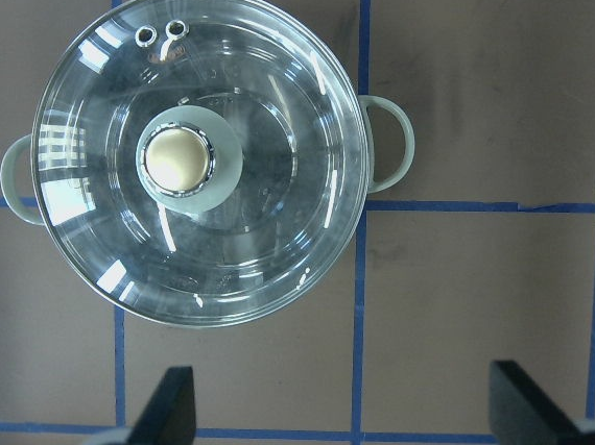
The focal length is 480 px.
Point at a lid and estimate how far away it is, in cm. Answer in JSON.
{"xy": [200, 168], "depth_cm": 28.3}
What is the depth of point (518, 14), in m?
0.46
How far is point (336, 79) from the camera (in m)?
0.34
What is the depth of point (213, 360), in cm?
49.1
